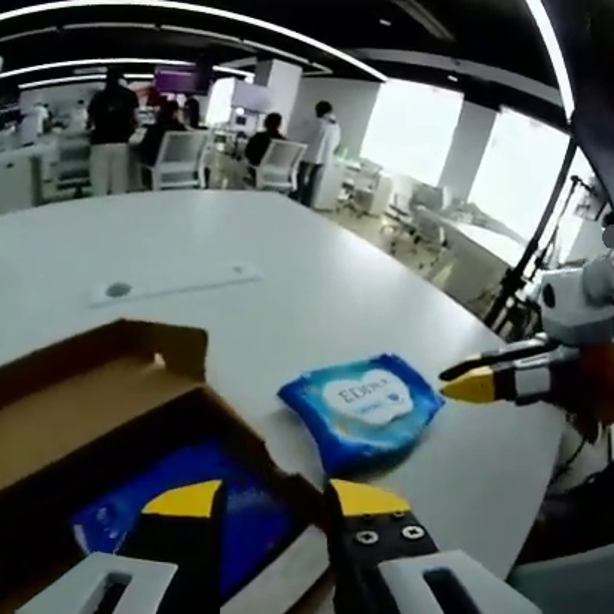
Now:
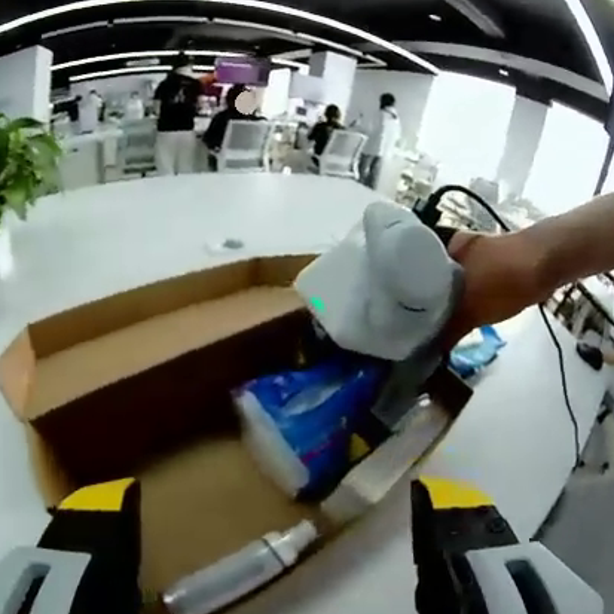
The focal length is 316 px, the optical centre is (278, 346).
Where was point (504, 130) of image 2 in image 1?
[450, 136]
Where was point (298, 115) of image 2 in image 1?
[237, 124]
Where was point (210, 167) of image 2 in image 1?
[144, 181]
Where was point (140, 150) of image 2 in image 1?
[76, 164]
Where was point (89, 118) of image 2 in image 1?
[32, 129]
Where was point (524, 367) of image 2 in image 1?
[467, 421]
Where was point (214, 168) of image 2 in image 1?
[148, 182]
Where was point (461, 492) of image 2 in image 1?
on the gripper
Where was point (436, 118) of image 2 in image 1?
[380, 125]
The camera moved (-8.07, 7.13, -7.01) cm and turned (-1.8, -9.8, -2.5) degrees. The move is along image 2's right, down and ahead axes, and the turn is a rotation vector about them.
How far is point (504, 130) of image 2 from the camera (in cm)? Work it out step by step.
In image 1: (450, 136)
Lens distortion: too large to triangulate
Estimated depth ≈ 297.3 cm
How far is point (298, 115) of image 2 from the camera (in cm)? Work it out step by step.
In image 1: (237, 124)
Lens distortion: too large to triangulate
Estimated depth ≈ 324.2 cm
